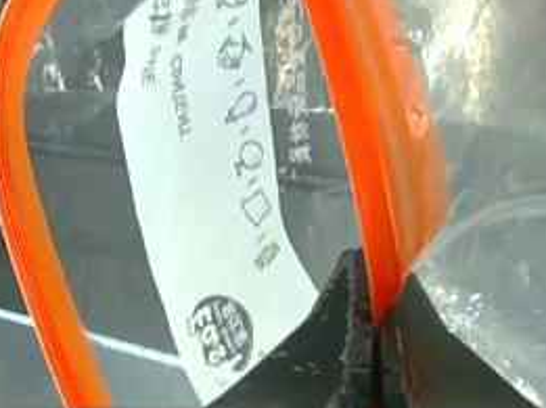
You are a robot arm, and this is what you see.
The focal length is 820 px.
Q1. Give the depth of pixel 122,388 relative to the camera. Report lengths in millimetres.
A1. 583

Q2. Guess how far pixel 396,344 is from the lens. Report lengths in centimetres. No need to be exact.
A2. 10

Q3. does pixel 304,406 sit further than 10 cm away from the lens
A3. no

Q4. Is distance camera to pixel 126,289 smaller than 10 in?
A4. no

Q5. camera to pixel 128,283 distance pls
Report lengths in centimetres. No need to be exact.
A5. 55

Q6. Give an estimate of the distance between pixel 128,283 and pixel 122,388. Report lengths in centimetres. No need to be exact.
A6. 8

